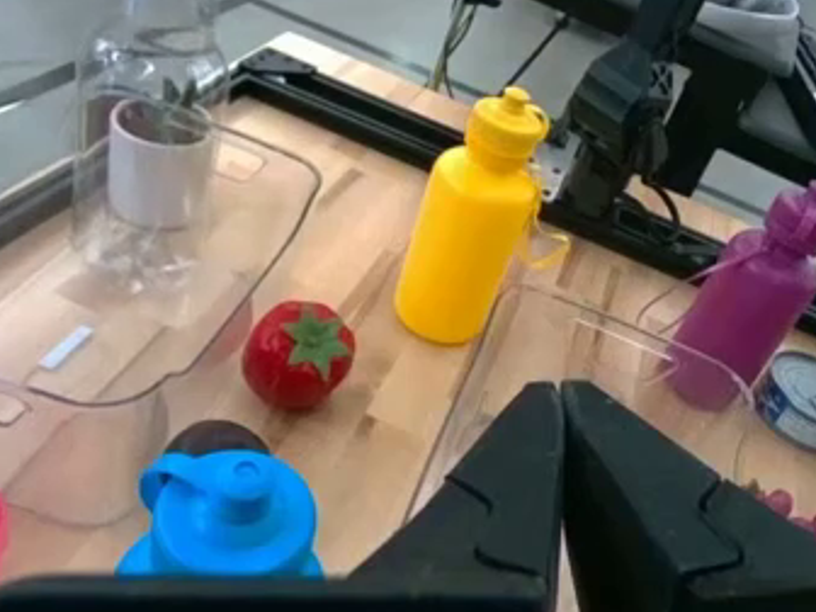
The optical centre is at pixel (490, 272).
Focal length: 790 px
Prompt: Compute the offset of the blue bottle from the fingertips (where they meet when closed) in the camera frame, x right, y down, z forward, in mm.
Response: [-84, 45, 111]

